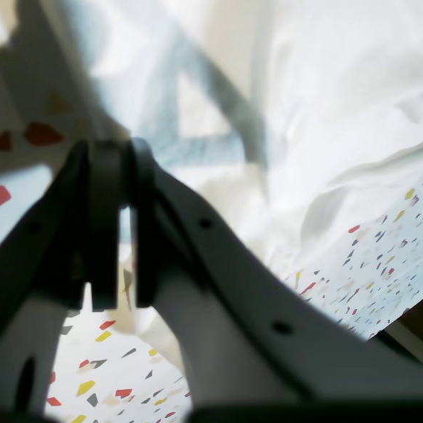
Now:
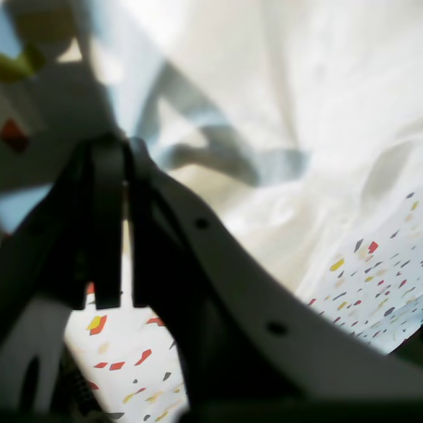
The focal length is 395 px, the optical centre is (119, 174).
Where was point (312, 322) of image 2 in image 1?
on the gripper
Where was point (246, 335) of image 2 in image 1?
on the gripper
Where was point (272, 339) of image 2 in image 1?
on the gripper
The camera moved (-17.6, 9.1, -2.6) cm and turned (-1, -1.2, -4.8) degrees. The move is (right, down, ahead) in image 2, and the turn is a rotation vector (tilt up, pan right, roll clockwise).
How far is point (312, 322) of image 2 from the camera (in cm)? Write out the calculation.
Same point in image 1: it moves with the camera, so can't triangulate
Depth: about 5.9 cm
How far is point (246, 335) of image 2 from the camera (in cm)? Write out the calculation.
Same point in image 1: it moves with the camera, so can't triangulate
Depth: about 5.6 cm
